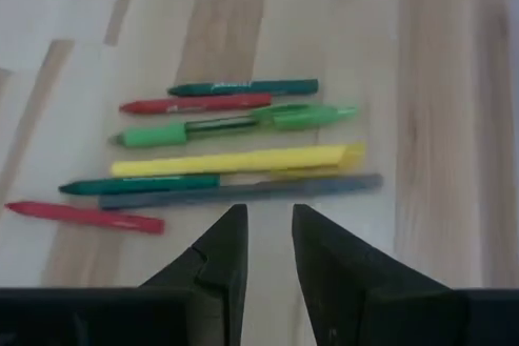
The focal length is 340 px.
Question: How far across, left or right, is the red pen at (60, 212) from the jaws?
Answer: left 10.6 cm

Question: you're the gripper. is the grey pen at (338, 184) less than 4 cm from your fingertips? (Y/N)
Answer: N

Question: how far in front of the tool tip is the red pen at (60, 212), along the approach
Answer: 6.5 cm

